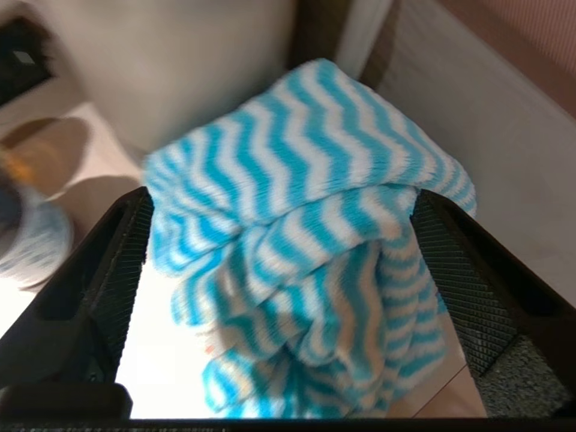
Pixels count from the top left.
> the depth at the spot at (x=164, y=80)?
19.0 cm
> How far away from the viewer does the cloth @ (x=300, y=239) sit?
17.4 cm
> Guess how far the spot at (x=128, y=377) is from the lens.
26.0 cm
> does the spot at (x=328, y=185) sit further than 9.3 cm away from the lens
yes
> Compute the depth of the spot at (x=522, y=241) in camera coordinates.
22.8 cm
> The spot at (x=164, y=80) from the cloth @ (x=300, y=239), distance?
10.6 cm
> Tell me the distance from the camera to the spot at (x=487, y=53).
17.4 cm
